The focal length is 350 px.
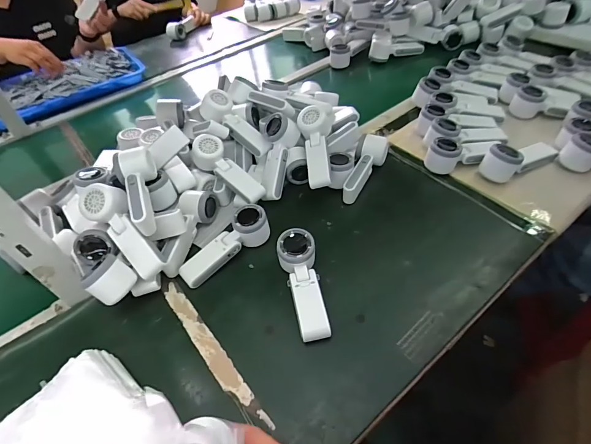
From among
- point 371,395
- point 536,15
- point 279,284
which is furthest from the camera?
point 536,15

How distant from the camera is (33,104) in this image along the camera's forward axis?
983mm

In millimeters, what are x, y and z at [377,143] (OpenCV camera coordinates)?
(160, -153, 680)

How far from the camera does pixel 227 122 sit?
68.4 centimetres

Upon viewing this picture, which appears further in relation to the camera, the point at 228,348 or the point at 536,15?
the point at 536,15

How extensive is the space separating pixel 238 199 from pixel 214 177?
67 millimetres

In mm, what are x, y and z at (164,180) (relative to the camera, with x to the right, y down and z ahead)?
(-228, -72, 606)

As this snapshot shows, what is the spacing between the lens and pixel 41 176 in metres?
0.996

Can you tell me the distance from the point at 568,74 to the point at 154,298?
1.033m

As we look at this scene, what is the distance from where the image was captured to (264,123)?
2.283 ft

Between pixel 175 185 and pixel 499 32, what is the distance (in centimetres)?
95.6

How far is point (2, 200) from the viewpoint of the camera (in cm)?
41.9

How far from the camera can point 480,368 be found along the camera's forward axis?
1106mm

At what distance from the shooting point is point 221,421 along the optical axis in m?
0.307

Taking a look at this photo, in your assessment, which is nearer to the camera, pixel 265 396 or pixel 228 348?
pixel 265 396

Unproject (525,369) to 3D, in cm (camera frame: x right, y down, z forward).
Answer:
(62.8, 40.2, 94.8)

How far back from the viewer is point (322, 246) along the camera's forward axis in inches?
23.29

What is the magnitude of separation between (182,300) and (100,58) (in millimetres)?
982

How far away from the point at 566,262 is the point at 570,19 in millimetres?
716

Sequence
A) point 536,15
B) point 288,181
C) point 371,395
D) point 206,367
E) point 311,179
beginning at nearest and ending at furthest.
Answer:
point 371,395 → point 206,367 → point 311,179 → point 288,181 → point 536,15

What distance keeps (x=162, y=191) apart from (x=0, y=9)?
47.48 inches

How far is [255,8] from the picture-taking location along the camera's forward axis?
4.591 ft

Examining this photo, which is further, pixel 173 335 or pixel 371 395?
pixel 173 335
